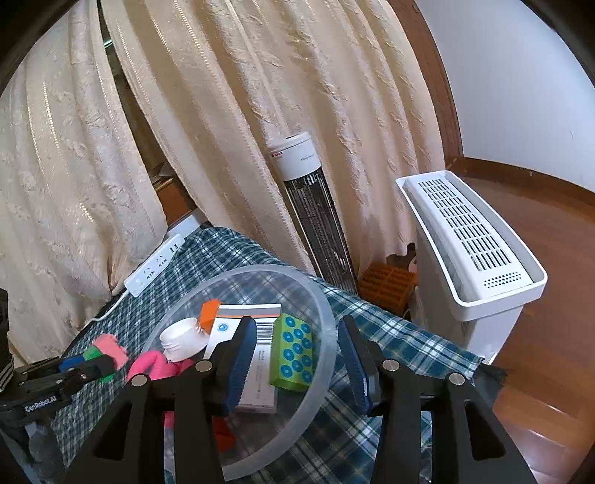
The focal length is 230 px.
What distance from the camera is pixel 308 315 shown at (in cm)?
21.1

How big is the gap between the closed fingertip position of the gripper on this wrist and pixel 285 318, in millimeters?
52

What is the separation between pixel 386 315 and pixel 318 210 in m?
0.476

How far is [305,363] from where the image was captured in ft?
0.526

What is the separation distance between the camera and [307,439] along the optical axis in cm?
12.2

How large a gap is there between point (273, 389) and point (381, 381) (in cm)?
9.6

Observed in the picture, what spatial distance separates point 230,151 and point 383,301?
0.815 m

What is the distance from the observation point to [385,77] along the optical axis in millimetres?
667

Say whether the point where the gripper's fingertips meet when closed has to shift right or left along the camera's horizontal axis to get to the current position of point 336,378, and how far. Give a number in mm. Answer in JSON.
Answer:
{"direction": "right", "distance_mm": 26}

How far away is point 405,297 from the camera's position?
907 mm

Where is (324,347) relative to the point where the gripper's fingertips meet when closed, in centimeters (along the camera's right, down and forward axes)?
(1.6, 2.0, 1.5)

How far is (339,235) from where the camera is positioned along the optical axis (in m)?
0.700

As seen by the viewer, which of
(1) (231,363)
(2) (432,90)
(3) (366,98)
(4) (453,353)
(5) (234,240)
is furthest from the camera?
(2) (432,90)

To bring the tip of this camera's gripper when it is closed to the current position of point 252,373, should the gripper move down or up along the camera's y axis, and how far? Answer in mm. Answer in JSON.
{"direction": "down", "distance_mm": 46}

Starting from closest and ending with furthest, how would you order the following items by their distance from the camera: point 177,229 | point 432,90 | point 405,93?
point 177,229
point 405,93
point 432,90

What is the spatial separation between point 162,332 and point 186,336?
0.211ft

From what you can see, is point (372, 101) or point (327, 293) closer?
point (327, 293)

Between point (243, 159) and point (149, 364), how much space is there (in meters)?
0.435

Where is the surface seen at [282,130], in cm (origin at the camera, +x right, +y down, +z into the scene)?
(-4.6, -37.7, 58.0)

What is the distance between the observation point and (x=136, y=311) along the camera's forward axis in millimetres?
373

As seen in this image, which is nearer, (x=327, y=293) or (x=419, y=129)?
(x=327, y=293)

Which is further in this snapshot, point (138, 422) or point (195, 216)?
point (195, 216)

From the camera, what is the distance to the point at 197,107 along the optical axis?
388 mm

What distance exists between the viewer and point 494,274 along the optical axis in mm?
279

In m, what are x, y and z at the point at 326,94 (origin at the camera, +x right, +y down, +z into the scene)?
(0.085, -0.512, 0.563)

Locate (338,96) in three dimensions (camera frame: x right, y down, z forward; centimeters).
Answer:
(12.3, -51.2, 56.7)

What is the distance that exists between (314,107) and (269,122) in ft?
0.695
